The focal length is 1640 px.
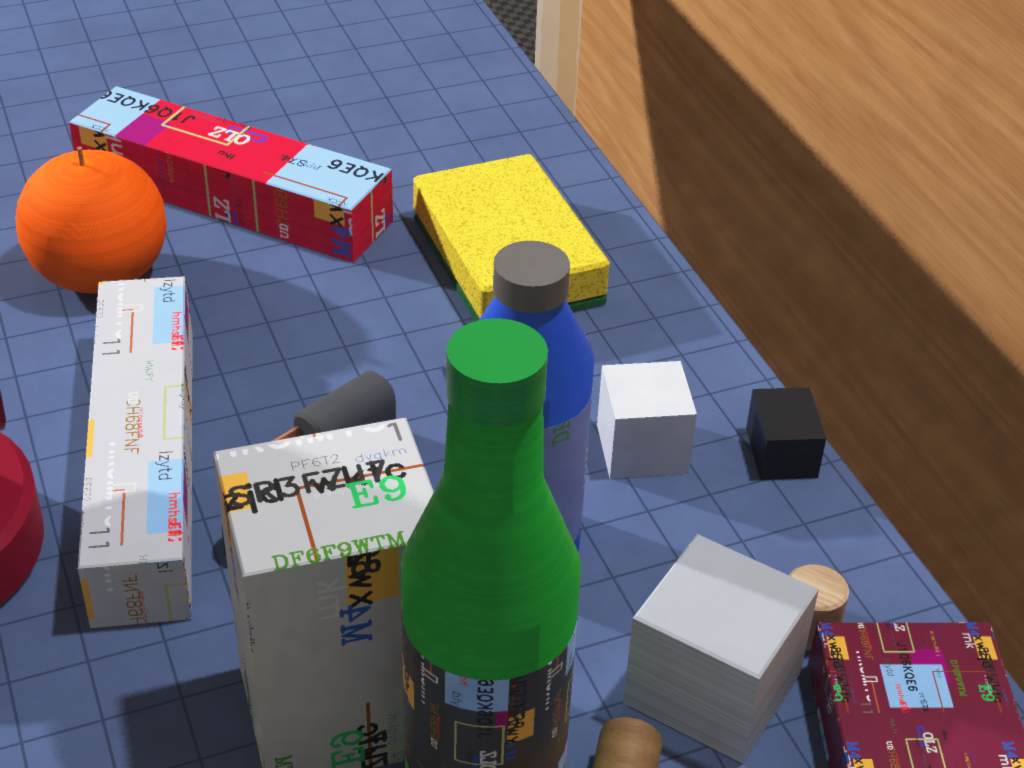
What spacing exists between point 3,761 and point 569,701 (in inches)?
9.17

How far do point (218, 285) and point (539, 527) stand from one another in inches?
16.22

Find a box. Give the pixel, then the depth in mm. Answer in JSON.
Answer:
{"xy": [139, 457], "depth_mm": 724}

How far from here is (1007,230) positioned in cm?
106.8

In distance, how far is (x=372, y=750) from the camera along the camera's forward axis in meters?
0.642

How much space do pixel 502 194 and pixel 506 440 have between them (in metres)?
0.431

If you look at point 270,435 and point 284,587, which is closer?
point 284,587

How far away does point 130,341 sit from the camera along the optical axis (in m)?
0.784

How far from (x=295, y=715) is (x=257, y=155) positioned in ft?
1.295

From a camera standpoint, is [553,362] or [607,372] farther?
[607,372]

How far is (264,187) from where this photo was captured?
0.896 m

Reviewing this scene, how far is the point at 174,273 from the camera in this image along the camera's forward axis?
35.00 inches

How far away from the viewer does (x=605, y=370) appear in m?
0.779

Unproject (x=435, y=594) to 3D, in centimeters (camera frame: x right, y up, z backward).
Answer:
(-2.4, -6.7, -52.6)

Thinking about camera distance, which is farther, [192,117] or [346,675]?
[192,117]

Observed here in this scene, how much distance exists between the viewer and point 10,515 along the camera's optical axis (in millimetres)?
700

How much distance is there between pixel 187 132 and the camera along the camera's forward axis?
0.929m

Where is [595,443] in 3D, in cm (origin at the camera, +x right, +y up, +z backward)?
(4.0, -2.9, -79.6)
